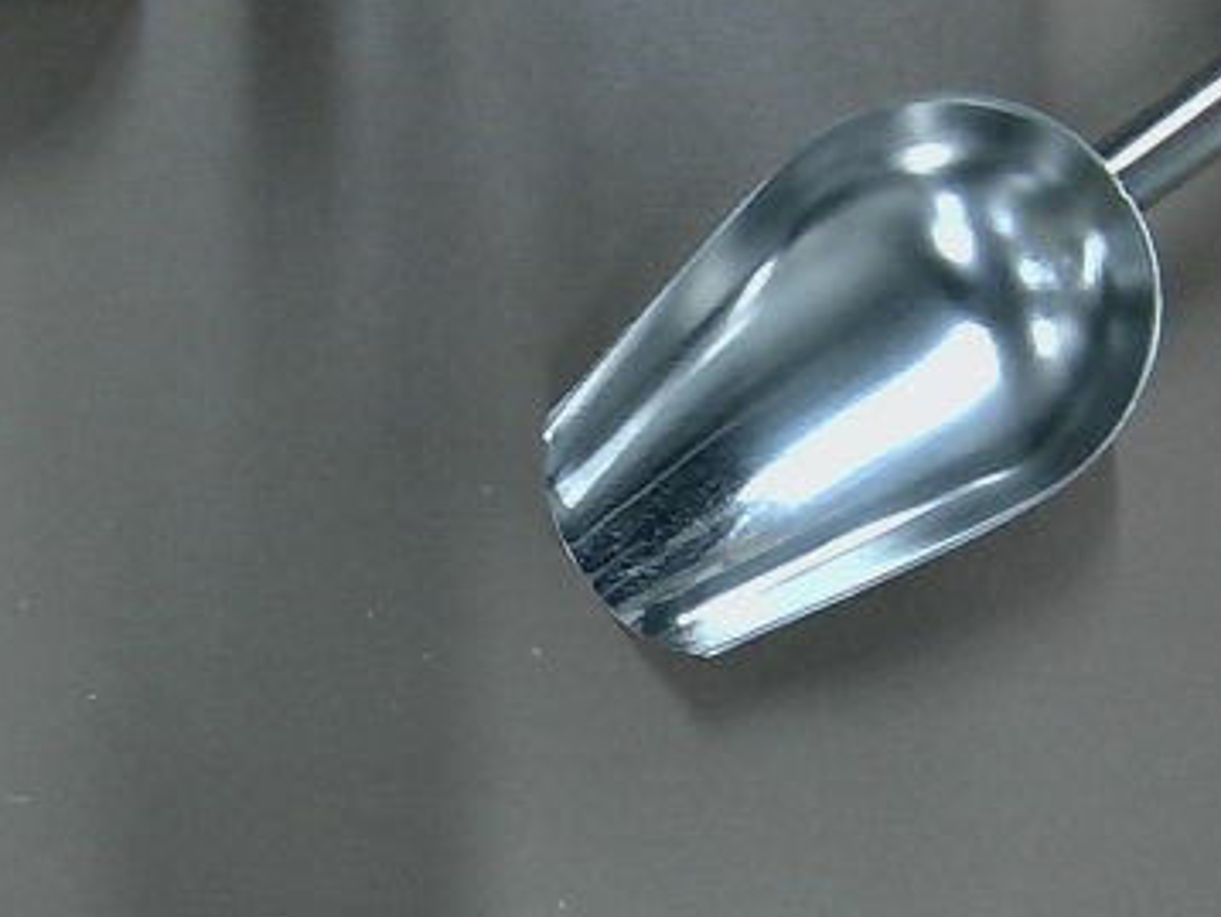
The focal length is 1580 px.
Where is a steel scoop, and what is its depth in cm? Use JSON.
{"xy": [908, 339], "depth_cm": 36.5}
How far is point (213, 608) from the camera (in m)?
0.415
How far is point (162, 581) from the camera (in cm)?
41.8
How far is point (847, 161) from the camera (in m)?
0.368
